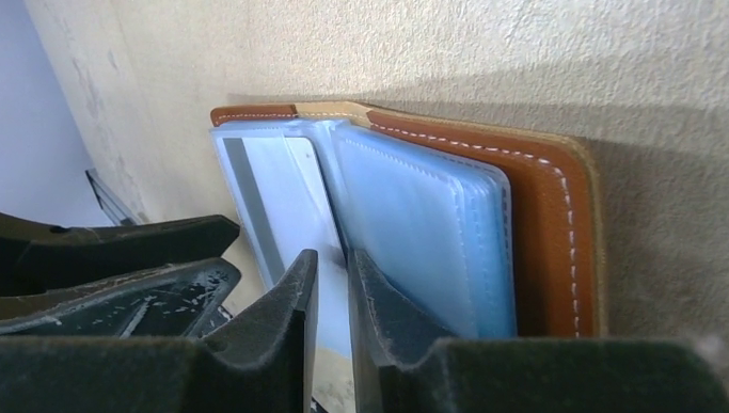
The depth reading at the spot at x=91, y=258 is 19.8 cm.
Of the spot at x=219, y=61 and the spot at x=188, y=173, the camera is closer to the spot at x=219, y=61.
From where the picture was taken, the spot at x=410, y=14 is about 9.9 cm away.
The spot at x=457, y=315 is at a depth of 10.2 cm.
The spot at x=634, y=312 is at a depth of 8.7 cm.
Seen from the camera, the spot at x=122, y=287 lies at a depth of 16.7 cm.
